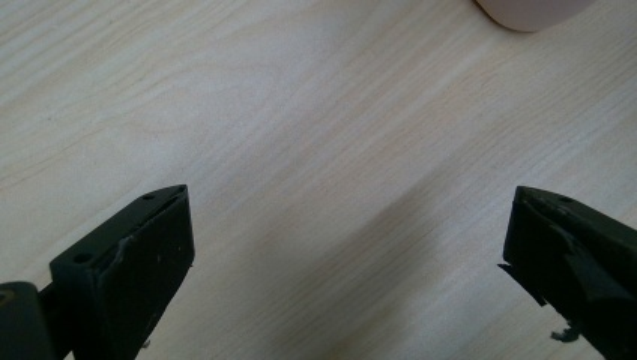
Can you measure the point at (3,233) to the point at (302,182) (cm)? It comes to 11.9 centimetres.
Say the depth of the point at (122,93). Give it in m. The camera is 0.133 metres from the point at (122,93).
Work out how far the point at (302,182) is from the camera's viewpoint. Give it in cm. Depth: 12.9 centimetres.
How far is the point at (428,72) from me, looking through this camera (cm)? Maybe 13.3 centimetres.
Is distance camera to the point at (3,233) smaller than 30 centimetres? Yes.
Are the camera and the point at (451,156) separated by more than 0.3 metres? No.
